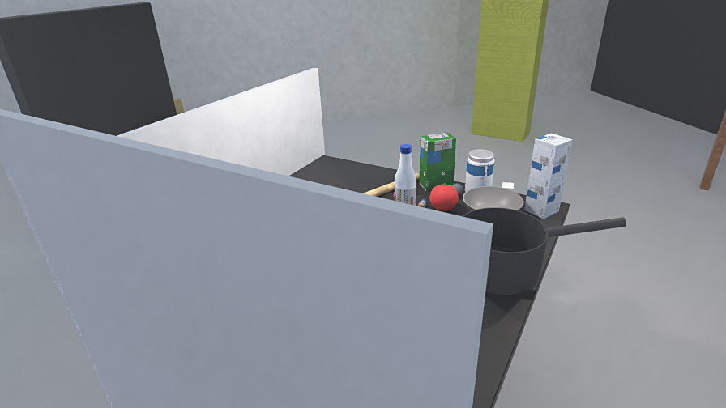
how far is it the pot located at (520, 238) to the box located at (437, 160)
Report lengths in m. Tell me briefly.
About 0.41 metres, straight-line.

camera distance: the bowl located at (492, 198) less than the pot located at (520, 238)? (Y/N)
N

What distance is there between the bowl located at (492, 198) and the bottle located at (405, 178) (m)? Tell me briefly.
My estimate is 0.32 metres.

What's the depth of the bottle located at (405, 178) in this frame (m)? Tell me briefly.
Maybe 1.23 metres.

